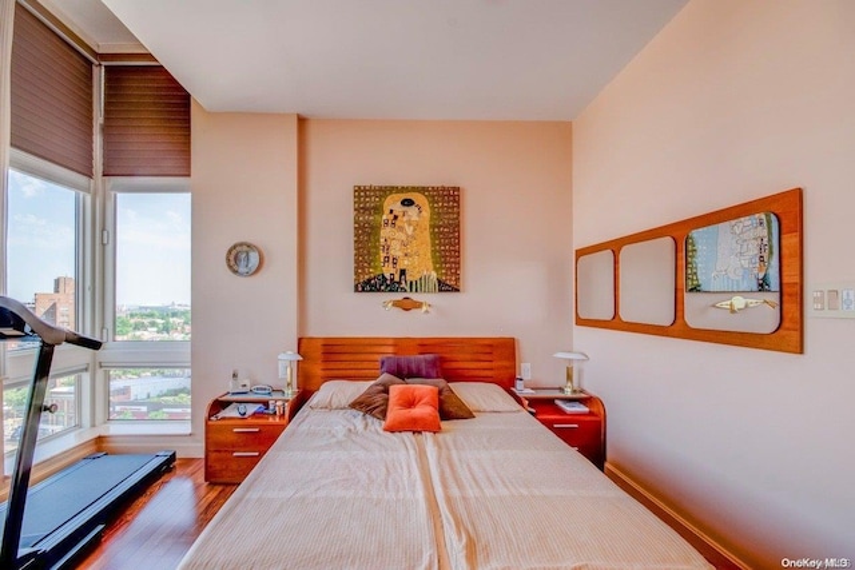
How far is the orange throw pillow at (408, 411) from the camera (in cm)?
250.0
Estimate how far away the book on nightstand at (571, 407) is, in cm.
309.4
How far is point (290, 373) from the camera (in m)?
3.166
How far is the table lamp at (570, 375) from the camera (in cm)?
324.8
